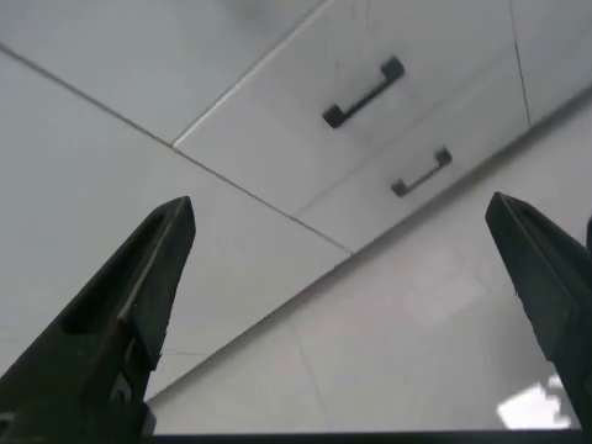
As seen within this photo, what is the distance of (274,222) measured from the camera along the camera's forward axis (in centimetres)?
58.5

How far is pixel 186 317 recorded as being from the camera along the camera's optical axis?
0.687 meters

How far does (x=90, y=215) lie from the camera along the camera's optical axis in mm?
448

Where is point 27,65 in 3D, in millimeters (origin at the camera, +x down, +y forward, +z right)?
(-120, 320, -205)

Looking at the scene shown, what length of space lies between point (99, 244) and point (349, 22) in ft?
1.214

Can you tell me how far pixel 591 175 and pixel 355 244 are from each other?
442 mm

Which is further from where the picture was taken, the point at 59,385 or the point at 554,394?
the point at 554,394

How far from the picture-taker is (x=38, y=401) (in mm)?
67

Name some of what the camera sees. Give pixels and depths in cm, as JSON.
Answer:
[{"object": "drawers", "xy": [364, 93], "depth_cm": 46.6}]

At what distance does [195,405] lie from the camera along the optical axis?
992 mm

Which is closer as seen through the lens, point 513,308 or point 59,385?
point 59,385

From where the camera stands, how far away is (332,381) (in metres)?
0.828

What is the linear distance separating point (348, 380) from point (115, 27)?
722mm

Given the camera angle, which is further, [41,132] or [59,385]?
[41,132]

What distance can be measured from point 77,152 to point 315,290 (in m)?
0.627

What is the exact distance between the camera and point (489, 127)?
2.012 ft

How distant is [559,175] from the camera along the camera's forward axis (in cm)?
73.3

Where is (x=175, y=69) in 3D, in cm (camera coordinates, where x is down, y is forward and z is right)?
(-13.5, 36.7, -10.6)
